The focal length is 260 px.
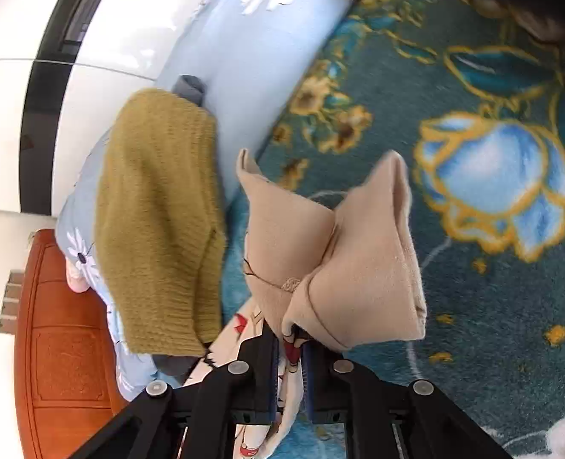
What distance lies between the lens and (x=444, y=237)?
104 millimetres

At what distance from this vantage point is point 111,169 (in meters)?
0.28

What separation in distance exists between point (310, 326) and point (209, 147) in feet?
0.60

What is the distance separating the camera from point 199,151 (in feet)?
0.71

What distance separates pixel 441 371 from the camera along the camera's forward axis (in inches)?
3.59

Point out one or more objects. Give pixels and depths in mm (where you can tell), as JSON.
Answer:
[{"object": "sweater", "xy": [166, 297], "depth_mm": 239}, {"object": "printed trousers", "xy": [286, 376]}]

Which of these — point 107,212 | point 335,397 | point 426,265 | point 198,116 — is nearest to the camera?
point 335,397

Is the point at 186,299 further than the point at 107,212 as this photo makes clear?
No

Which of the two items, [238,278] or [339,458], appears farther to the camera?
[238,278]

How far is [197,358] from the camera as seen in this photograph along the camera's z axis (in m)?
0.27

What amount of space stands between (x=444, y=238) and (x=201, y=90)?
309mm

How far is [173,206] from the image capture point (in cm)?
25.6

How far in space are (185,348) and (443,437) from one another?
26.0 centimetres

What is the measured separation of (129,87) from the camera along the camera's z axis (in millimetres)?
1124

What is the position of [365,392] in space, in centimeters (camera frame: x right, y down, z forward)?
(2.3, 4.6, 6.1)

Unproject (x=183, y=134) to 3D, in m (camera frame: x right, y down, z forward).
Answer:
(-0.091, -0.089, 0.218)

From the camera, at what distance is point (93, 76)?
962 millimetres

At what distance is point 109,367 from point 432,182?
1.27m
